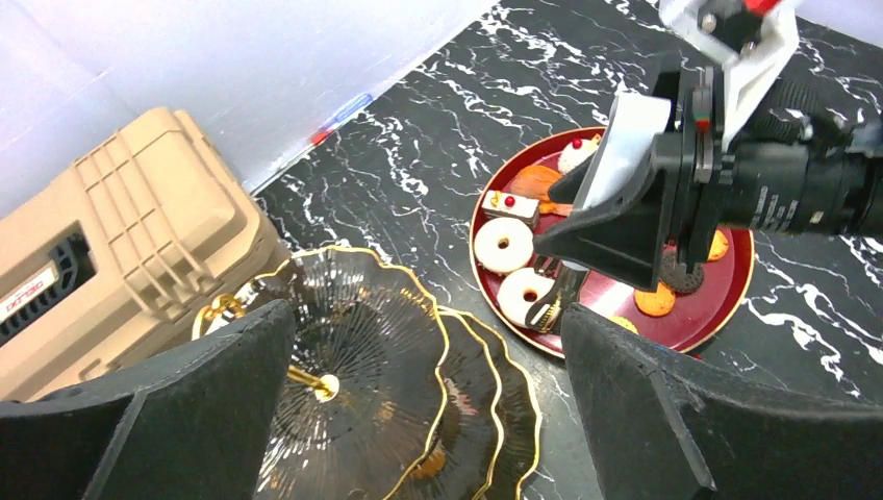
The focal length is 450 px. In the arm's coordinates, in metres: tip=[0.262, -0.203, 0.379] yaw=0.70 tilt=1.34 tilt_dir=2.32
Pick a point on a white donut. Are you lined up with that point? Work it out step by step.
White donut: pixel (524, 295)
Going straight down, the gripper lands at: (489, 403)
Error right in the image ≈ 0.035 m
Error up in the image ≈ 0.130 m
Image right, in the arm's axes = (cos(yaw), sin(yaw)) = (cos(0.70), sin(0.70)) = (0.765, 0.644)
Image up, in the arm's axes = (-sin(yaw), cos(yaw)) = (-0.644, 0.765)
Move = error right * image right + error up * image up = 0.035 * (0.765, 0.644) + 0.130 * (-0.644, 0.765) = (-0.057, 0.122) m
Goal = tip + move = (0.262, -0.203) + (-0.057, 0.122) = (0.205, -0.081) m
Length of the move = sqrt((-0.057)^2 + 0.122^2) = 0.135 m
Lined up (within 0.02 m)? 0.135 >= 0.02, so no
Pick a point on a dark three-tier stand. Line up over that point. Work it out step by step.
Dark three-tier stand: pixel (364, 313)
Going straight down, the gripper lands at: (489, 403)
Error right in the image ≈ -0.068 m
Error up in the image ≈ 0.045 m
Image right, in the arm's axes = (cos(yaw), sin(yaw)) = (cos(0.70), sin(0.70)) = (0.765, 0.644)
Image up, in the arm's axes = (-sin(yaw), cos(yaw)) = (-0.644, 0.765)
Move = error right * image right + error up * image up = -0.068 * (0.765, 0.644) + 0.045 * (-0.644, 0.765) = (-0.081, -0.009) m
Goal = tip + move = (0.262, -0.203) + (-0.081, -0.009) = (0.181, -0.212) m
Length of the move = sqrt((-0.081)^2 + (-0.009)^2) = 0.081 m
Already lined up (within 0.02 m)? 0.081 >= 0.02, so no
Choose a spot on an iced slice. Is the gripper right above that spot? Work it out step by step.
Iced slice: pixel (510, 205)
Going straight down, the gripper lands at: (489, 403)
Error right in the image ≈ 0.029 m
Error up in the image ≈ 0.236 m
Image right, in the arm's axes = (cos(yaw), sin(yaw)) = (cos(0.70), sin(0.70)) = (0.765, 0.644)
Image up, in the arm's axes = (-sin(yaw), cos(yaw)) = (-0.644, 0.765)
Move = error right * image right + error up * image up = 0.029 * (0.765, 0.644) + 0.236 * (-0.644, 0.765) = (-0.130, 0.199) m
Goal = tip + move = (0.262, -0.203) + (-0.130, 0.199) = (0.132, -0.004) m
Length of the move = sqrt((-0.130)^2 + 0.199^2) = 0.238 m
Lined up (within 0.02 m)? 0.238 >= 0.02, so no
